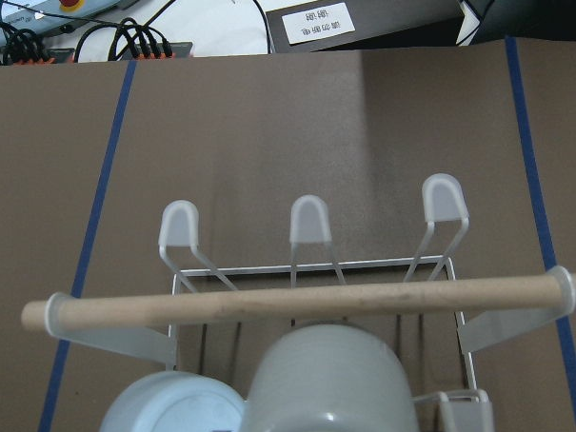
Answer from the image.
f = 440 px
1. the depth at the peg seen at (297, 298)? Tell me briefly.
Looks like 19 cm.
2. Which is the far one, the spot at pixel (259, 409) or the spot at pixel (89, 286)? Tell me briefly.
Looks like the spot at pixel (89, 286).
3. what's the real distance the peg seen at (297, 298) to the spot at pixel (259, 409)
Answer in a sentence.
It's about 5 cm.
